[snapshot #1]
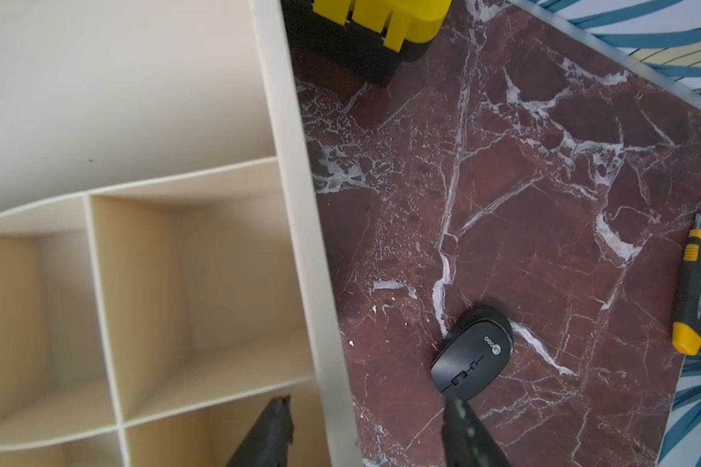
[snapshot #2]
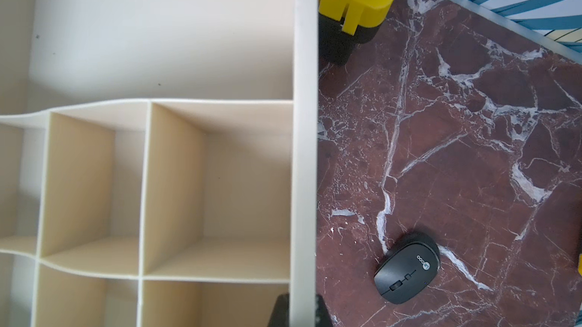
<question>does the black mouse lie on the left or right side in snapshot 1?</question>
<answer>right</answer>
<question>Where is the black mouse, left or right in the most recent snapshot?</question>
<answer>right</answer>
